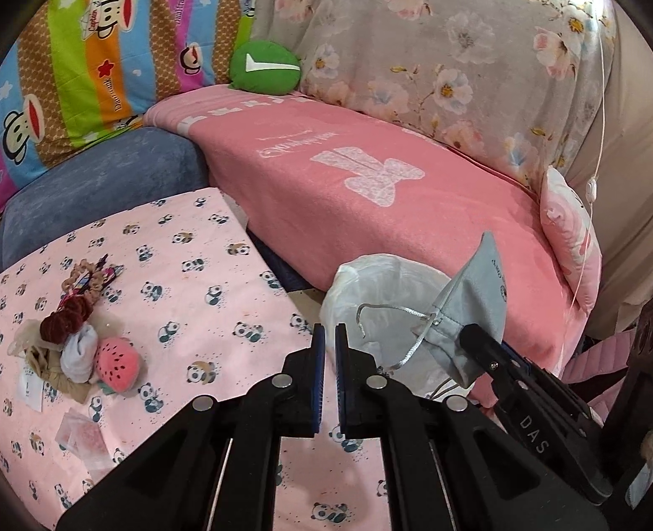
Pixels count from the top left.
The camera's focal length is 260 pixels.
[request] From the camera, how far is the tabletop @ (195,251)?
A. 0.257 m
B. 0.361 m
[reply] B
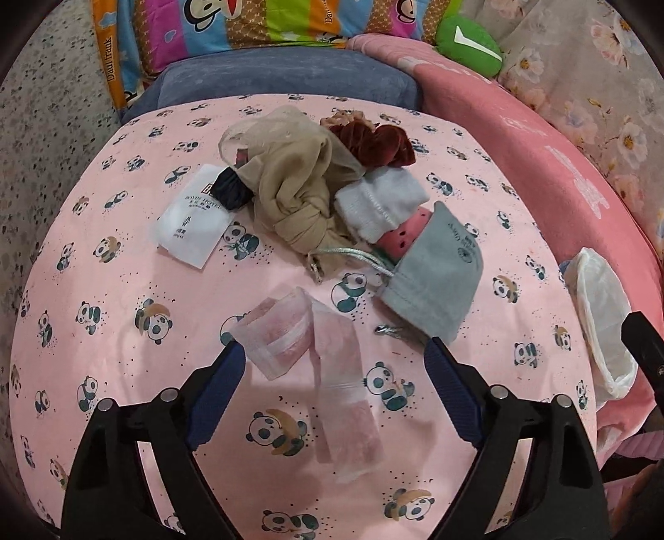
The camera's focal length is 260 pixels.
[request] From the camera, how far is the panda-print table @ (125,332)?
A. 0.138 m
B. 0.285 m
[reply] A
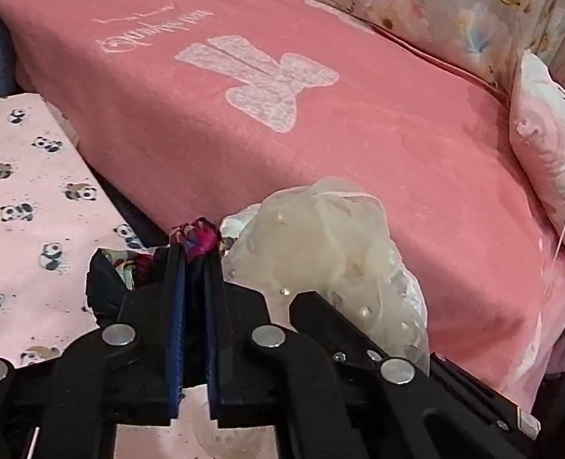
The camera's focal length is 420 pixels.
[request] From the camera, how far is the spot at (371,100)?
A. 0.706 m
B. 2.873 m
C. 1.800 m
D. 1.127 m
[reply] A
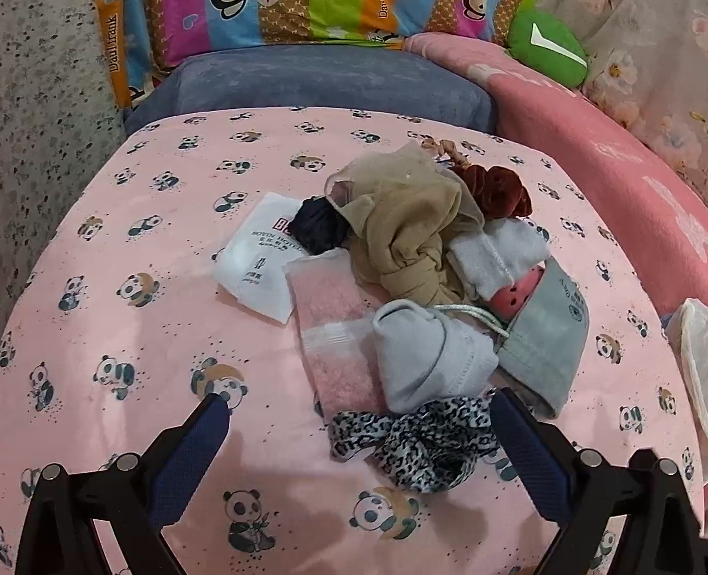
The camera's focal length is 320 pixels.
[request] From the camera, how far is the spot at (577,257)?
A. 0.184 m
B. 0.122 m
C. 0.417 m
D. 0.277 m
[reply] D
